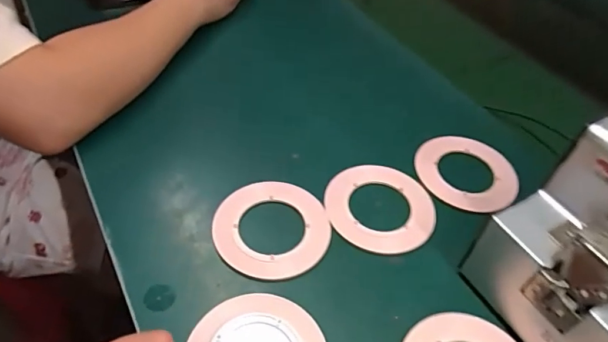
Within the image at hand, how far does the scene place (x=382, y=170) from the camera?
458 millimetres

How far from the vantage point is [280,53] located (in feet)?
2.134

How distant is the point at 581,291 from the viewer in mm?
291

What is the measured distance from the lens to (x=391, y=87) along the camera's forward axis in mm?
654

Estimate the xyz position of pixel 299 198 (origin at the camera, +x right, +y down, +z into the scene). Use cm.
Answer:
(-0.4, 2.6, 42.4)

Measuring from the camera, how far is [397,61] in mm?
639

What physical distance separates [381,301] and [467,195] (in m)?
0.151

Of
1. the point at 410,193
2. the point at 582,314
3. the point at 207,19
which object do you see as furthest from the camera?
the point at 207,19

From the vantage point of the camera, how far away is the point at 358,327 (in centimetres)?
35.4

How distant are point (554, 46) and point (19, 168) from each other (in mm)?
983

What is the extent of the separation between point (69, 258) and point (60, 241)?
31 millimetres

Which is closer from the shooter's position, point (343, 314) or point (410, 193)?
point (343, 314)

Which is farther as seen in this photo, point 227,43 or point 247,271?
point 227,43

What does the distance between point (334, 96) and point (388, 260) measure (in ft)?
1.075

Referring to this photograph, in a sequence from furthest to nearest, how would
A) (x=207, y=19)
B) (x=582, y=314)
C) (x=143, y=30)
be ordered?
(x=207, y=19), (x=143, y=30), (x=582, y=314)

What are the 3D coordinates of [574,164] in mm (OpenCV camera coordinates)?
(193, -4, 321)

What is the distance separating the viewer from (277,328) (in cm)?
33.8

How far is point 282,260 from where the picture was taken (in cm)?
38.0

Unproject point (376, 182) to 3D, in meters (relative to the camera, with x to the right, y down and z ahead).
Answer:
(0.072, 0.011, 0.447)

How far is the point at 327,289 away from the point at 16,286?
663 millimetres

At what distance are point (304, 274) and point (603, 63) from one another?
0.845 m

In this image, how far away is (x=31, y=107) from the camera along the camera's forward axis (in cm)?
40.7
